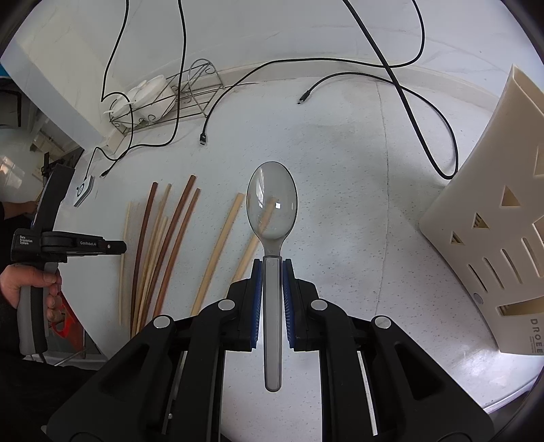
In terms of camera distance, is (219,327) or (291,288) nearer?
(219,327)

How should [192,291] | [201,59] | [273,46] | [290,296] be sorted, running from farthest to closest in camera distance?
[201,59] → [273,46] → [192,291] → [290,296]

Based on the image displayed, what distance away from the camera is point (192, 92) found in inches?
15.37

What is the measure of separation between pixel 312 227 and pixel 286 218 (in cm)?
8.6

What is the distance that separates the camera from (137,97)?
0.320m

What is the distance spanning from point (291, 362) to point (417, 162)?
0.256 m

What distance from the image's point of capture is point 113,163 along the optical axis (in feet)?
1.329

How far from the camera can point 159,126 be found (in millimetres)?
390

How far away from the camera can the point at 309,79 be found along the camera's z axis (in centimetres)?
31.0

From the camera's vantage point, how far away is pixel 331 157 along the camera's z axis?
9.18 inches

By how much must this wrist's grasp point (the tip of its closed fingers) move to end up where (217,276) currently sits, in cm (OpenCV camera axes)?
(-5.8, 3.0, 8.4)

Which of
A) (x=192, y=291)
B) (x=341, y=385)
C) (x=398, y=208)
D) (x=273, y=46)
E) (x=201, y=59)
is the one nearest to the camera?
(x=341, y=385)

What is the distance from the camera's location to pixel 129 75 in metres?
0.355

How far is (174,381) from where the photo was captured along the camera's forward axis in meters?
0.050

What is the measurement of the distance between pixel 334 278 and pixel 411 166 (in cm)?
15.7

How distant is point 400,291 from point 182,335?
7.10 inches

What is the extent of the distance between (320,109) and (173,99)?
1.042 feet

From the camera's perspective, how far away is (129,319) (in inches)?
8.76

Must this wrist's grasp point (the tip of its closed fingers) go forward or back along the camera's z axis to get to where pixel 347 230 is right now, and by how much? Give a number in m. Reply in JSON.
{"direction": "forward", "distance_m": 0.066}

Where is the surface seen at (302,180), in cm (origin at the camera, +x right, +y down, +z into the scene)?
(3.6, -3.9, 23.2)

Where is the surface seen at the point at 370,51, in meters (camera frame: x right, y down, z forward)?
(0.163, -0.265, 0.231)

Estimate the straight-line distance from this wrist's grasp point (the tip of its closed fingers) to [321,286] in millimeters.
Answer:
76

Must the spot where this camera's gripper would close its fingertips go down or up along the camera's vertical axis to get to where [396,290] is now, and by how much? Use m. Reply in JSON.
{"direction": "down", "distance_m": 0.033}

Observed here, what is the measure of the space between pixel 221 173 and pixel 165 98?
0.238 m

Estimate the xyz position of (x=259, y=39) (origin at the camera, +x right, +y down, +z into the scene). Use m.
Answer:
(-0.018, -0.300, 0.265)

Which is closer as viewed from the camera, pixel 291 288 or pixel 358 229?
pixel 291 288

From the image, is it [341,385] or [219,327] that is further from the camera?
[219,327]
